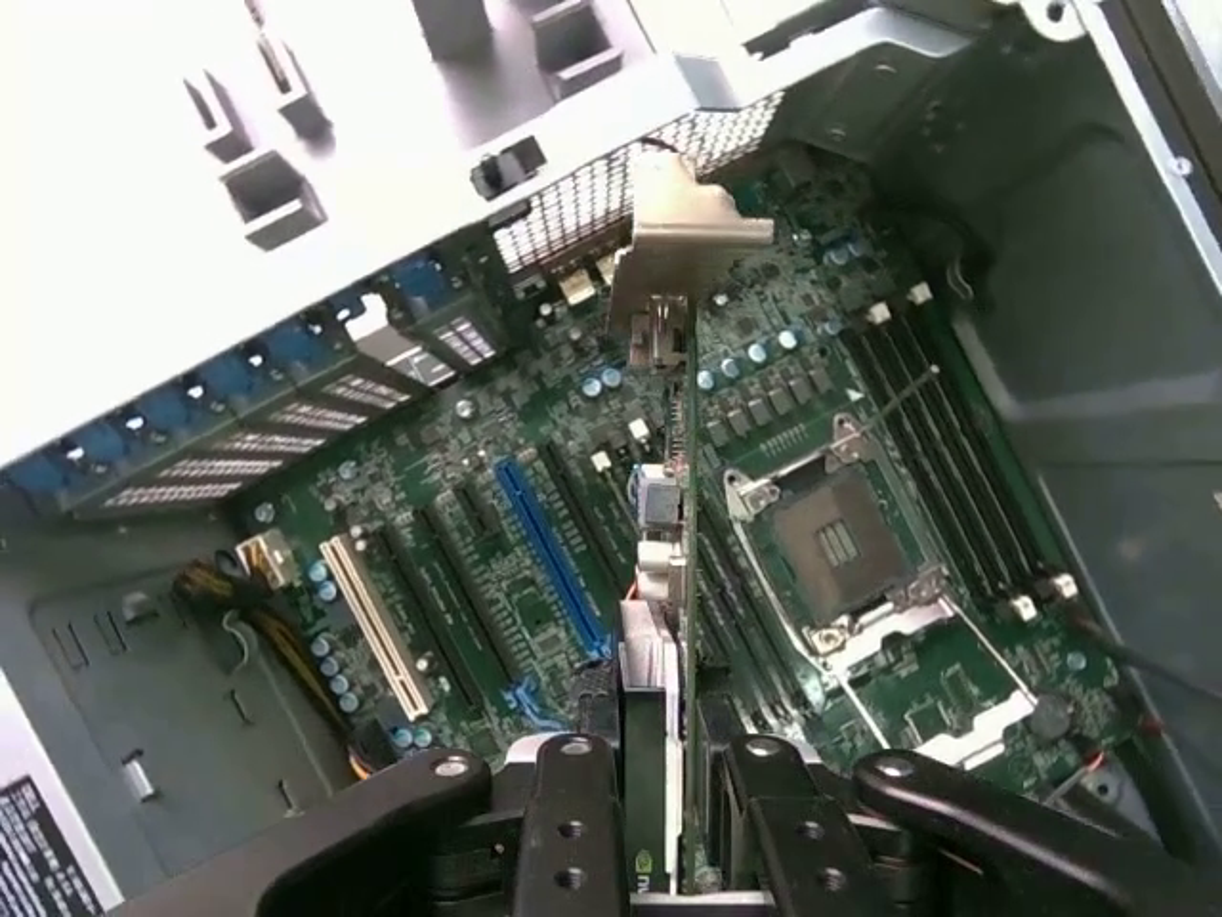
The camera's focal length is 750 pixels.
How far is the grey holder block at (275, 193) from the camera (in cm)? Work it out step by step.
Physical size ≈ 3.4 cm
Edges: (238, 212), (305, 179)
Size in pixels = √((305 - 238)² + (212 - 179)²) = 75 px
Depth = focal length · physical size / size in pixels = 750 · 3.4 / 75 = 34.0 cm
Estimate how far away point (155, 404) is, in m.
0.21
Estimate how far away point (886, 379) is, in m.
0.34
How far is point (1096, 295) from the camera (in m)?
0.24
